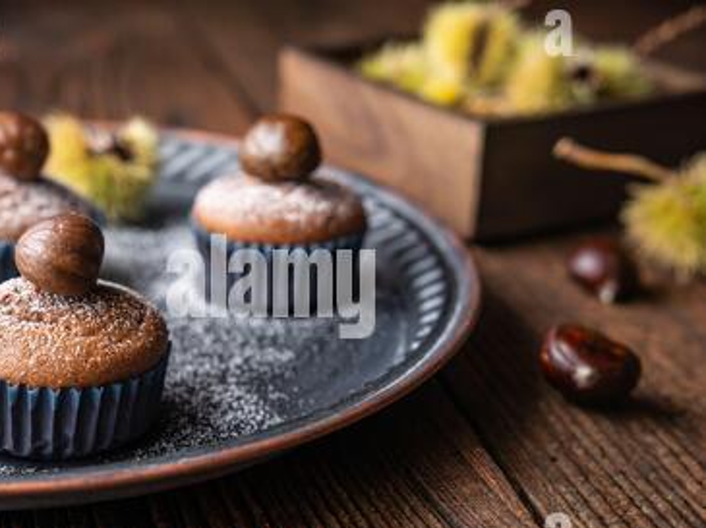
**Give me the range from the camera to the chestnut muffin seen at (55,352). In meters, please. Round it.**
0.57 meters

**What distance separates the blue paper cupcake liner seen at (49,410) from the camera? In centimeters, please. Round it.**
57 centimeters

